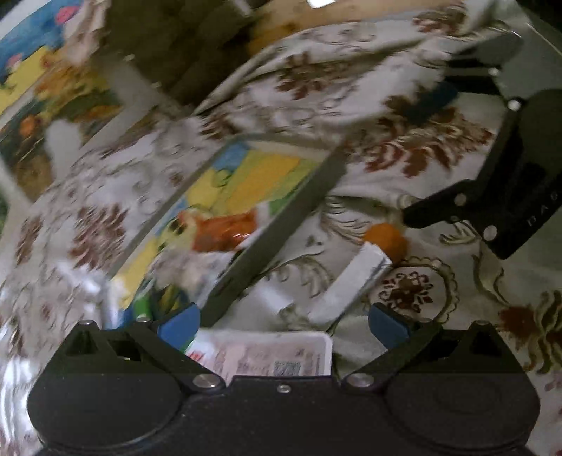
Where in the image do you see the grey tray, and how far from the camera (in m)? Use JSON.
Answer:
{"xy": [281, 228], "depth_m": 0.248}

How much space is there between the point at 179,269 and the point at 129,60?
76.2cm

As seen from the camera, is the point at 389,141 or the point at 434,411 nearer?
the point at 434,411

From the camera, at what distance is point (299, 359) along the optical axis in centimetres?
16.7

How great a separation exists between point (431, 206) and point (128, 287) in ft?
1.389

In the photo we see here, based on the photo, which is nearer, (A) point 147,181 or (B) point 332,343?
(B) point 332,343

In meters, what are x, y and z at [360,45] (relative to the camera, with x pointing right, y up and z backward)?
(0.115, 0.298, -0.303)

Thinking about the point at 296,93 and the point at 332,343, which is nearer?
the point at 332,343

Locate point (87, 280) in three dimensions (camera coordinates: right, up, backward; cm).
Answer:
(-36.0, -7.0, -38.1)

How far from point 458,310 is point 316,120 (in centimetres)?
30.4

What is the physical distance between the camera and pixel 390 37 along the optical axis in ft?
0.872

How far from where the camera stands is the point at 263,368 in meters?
0.171

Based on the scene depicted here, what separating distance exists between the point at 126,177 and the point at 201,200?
0.231 metres

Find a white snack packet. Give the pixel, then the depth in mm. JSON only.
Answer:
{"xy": [278, 358], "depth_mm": 173}

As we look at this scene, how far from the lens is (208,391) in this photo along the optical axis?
53 mm

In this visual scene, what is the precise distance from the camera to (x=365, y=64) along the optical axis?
32.4cm

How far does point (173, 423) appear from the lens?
41 millimetres

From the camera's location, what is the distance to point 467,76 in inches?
4.76

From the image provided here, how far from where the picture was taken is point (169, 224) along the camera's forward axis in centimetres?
41.2
